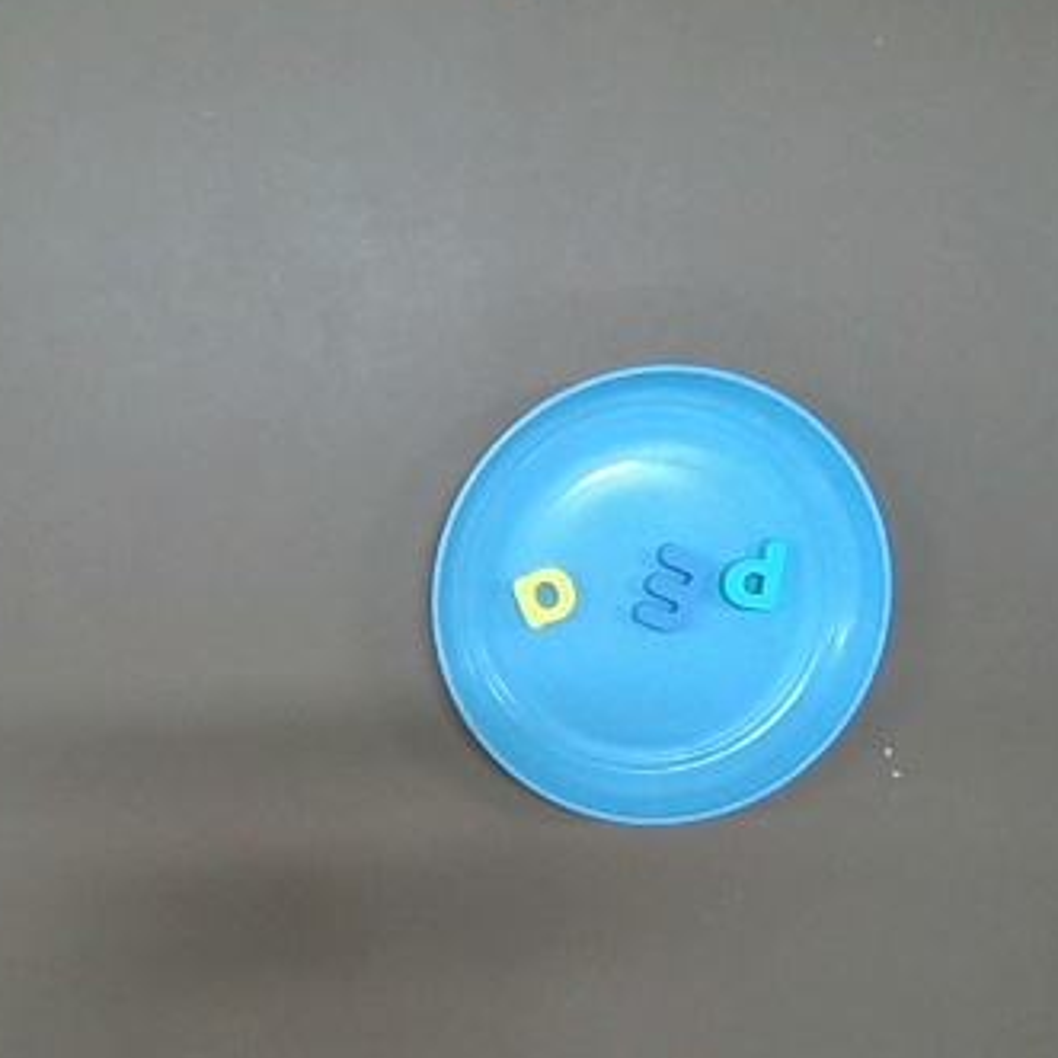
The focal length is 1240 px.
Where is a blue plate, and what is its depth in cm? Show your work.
Position in the image: (663, 576)
Endpoints: (661, 365), (661, 823)
Apparent size = 823 − 365 = 458 px
Real size ≈ 19.8 cm
Distance from the camera = focal length × real size / apparent size = 1240 × 19.8 / 458 = 53.6 cm
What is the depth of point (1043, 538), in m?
0.552
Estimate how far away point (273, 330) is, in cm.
53.3
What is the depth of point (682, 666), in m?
0.549
